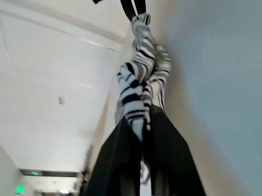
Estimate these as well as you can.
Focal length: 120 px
**Which is the closer of the two, the point at column 164, row 121 or the point at column 159, row 100?**
The point at column 164, row 121.

**If you measured from the camera, would the point at column 162, row 118 or the point at column 151, row 45 be closer?**
The point at column 162, row 118.

**What depth does the camera see the point at column 153, row 88 at?**
Approx. 3.9 inches.

**Distance of the point at column 162, row 118 relative to the point at column 151, row 45?**
Approx. 3.3 inches.

**How far off is the point at column 160, row 79 from whoever took this picture?**
Approx. 4.3 inches.

**Work out how far the point at column 159, row 70 is from the camera's viewpoint.**
Approx. 4.5 inches.

